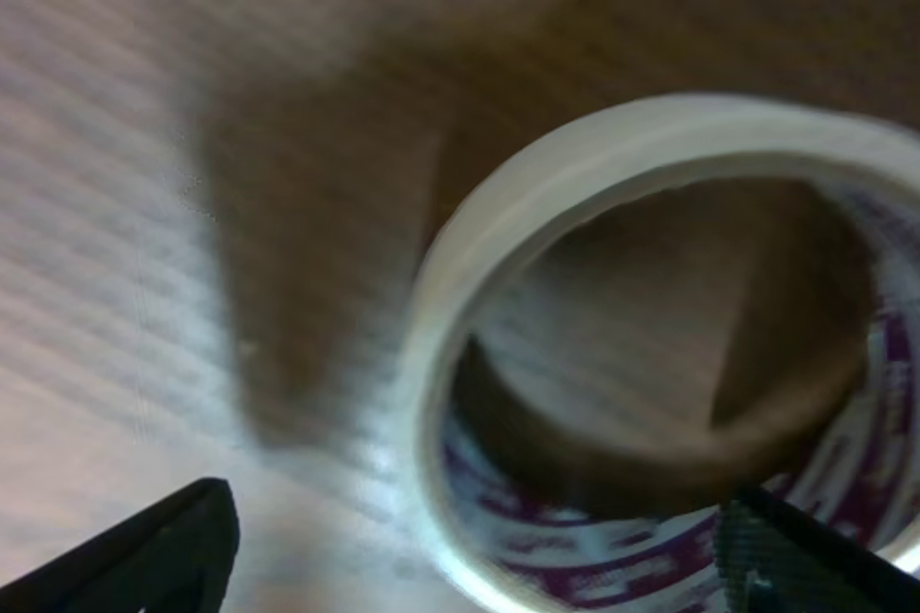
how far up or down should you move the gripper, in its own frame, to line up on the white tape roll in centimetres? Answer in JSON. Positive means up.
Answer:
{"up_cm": 6.2}
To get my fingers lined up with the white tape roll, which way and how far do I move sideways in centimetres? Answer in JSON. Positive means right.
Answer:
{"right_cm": 2.3}
